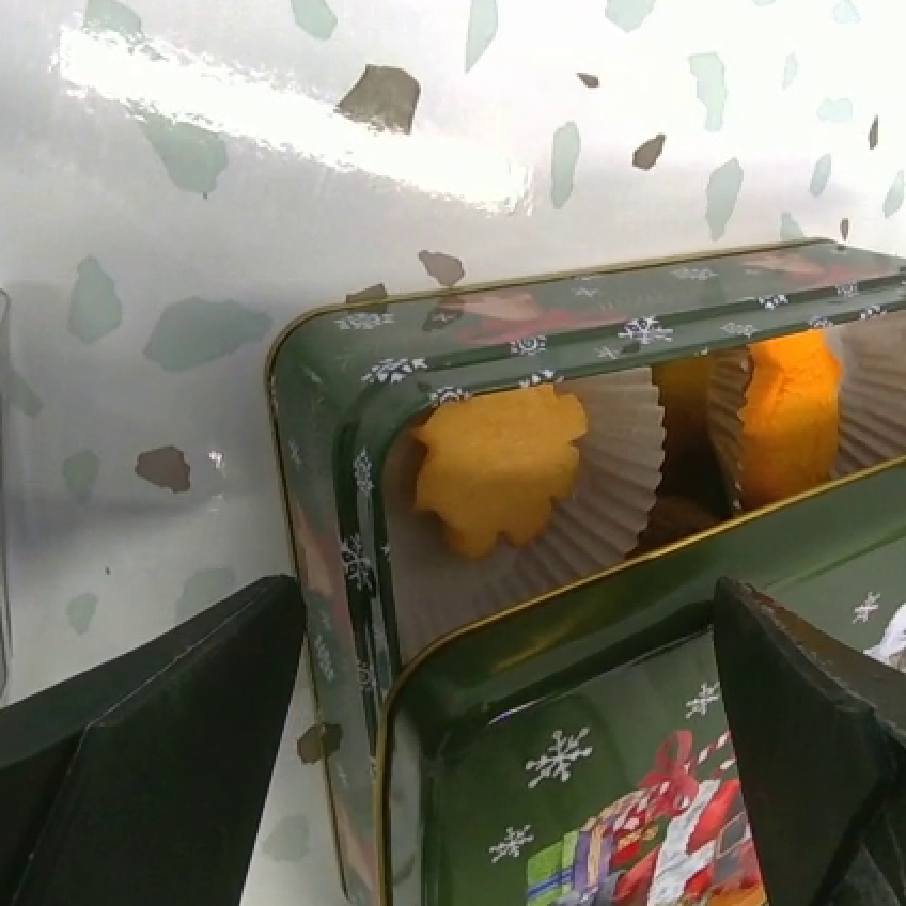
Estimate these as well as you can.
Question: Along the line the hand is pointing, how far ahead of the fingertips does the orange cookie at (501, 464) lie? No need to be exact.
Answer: 0.03 metres

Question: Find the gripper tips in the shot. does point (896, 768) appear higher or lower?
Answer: lower

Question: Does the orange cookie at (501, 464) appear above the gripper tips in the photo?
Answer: yes

